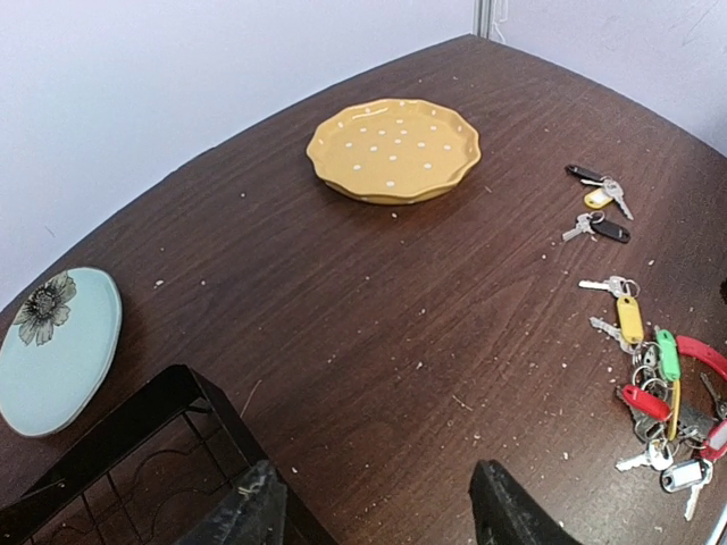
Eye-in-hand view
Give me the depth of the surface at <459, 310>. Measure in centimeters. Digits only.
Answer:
31.0
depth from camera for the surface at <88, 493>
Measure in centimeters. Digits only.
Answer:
21.8
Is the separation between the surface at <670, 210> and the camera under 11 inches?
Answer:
No
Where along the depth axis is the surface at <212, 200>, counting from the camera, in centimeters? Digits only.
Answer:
41.5
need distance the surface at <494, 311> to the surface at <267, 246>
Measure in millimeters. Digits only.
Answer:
222
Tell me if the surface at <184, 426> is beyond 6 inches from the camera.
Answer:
Yes
